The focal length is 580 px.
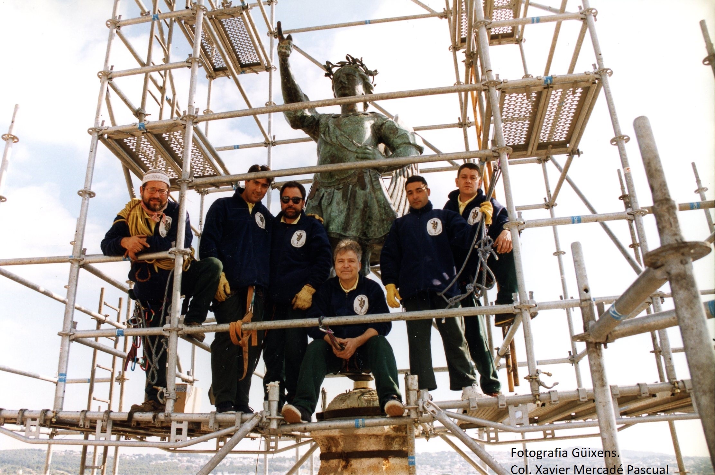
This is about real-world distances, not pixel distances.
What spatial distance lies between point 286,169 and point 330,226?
150 centimetres

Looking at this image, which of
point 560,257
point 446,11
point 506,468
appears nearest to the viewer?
point 506,468

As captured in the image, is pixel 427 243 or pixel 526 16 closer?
pixel 427 243

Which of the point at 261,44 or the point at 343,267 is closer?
the point at 343,267

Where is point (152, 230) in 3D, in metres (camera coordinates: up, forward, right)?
(0.06, 4.69, -1.67)

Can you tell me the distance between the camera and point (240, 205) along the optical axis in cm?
509

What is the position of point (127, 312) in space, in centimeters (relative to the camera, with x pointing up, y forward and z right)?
(-113, 869, -347)

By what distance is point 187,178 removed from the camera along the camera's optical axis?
4652mm

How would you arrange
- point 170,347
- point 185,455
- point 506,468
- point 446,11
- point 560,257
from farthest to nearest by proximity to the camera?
point 446,11
point 560,257
point 185,455
point 170,347
point 506,468

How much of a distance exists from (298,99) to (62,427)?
3.82 meters

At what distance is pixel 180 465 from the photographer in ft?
163

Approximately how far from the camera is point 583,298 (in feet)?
9.70

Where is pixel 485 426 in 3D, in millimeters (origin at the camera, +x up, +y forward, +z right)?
(-1291, 3924, 873)

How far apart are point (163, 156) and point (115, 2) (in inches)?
64.0

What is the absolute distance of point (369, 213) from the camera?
19.9ft

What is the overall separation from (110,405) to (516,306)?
6182mm

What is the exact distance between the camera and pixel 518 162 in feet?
23.2

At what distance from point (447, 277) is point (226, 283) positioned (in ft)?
5.81

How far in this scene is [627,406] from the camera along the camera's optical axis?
4332 millimetres

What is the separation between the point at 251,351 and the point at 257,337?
128 mm

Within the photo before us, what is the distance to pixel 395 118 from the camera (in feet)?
21.6

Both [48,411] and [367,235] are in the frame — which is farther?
[367,235]

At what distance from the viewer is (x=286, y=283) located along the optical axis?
4.86 meters
